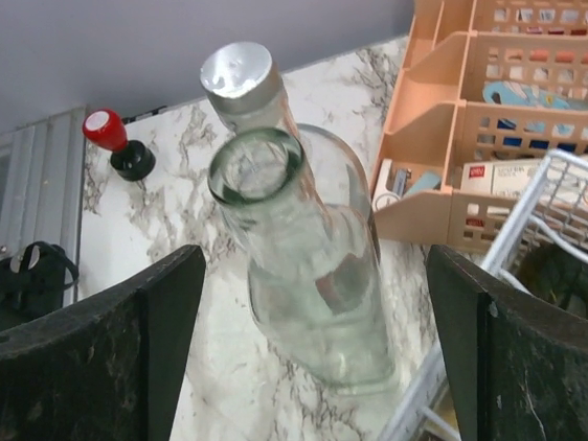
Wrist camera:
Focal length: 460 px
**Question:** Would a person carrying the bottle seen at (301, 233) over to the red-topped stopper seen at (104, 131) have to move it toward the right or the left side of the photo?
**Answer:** left

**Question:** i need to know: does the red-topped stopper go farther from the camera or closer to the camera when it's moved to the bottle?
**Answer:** closer

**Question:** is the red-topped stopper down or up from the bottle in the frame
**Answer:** up

